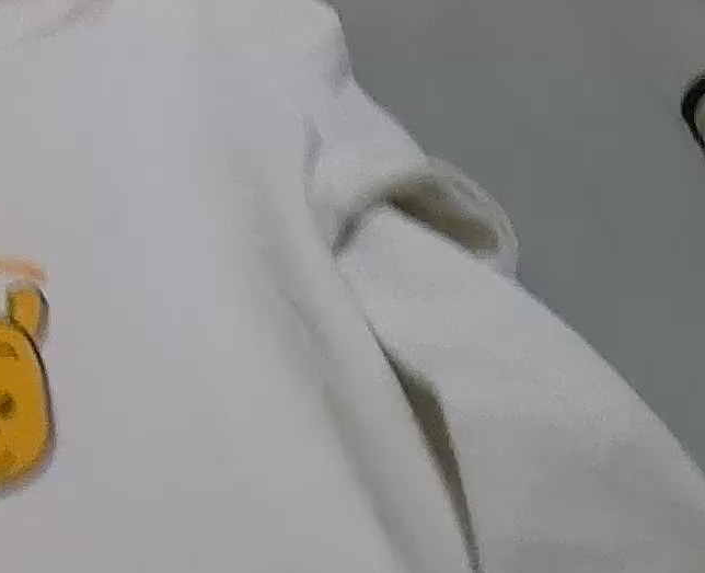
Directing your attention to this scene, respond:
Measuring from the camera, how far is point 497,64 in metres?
0.364

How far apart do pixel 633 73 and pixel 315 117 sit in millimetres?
227

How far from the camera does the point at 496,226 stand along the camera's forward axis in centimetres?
24.1

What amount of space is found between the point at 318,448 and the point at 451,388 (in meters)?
0.035

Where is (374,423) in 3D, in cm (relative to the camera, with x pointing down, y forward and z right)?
(3.2, 18.9, 0.5)

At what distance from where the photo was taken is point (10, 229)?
0.212m

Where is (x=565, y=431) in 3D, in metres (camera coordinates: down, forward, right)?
(0.031, 0.171, 0.046)

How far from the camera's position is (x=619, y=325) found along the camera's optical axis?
0.262 m

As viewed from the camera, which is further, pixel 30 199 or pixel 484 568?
pixel 30 199

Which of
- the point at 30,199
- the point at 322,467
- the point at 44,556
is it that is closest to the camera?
the point at 44,556

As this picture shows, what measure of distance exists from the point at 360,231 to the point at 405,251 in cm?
1.5

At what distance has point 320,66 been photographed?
0.292 metres

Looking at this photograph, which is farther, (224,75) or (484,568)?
(224,75)

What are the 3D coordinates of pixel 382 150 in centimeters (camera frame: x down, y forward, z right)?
(-4.2, 25.2, 0.8)

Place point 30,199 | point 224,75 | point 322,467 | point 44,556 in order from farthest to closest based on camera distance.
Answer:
point 224,75, point 30,199, point 322,467, point 44,556

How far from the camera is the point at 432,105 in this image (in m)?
0.319

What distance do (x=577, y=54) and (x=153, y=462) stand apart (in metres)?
0.320

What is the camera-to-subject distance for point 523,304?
0.655 ft

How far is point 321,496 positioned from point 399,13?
0.256 meters

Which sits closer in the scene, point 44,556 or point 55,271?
point 44,556

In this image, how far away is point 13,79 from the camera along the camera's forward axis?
0.256 metres

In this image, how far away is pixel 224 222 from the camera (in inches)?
9.27

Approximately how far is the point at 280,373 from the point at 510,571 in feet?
0.252
